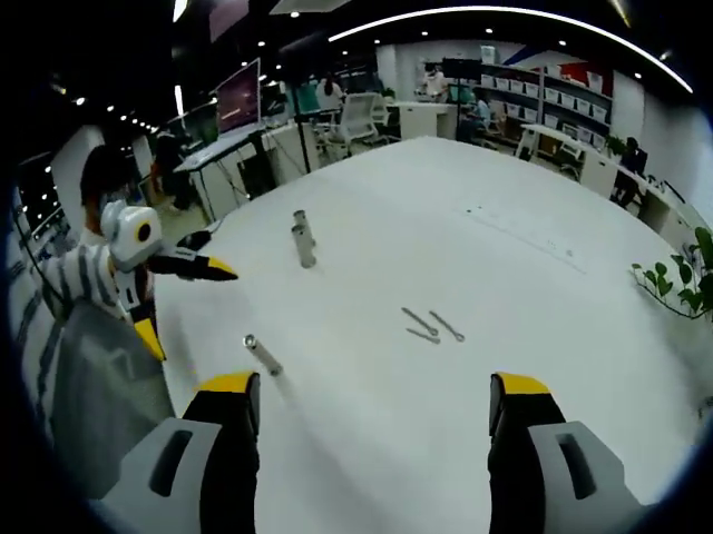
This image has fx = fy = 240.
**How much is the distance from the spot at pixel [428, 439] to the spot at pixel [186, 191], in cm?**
I get 395.7cm.

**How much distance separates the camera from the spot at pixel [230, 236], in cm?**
It's roughly 45.1cm from the lens.

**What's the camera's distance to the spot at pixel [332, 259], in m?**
That's 0.356m.

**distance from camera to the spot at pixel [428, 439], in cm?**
It's roughly 16.7cm from the lens.

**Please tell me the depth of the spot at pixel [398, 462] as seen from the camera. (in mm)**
155mm from the camera.

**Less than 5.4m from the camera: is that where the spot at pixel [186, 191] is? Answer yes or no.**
yes

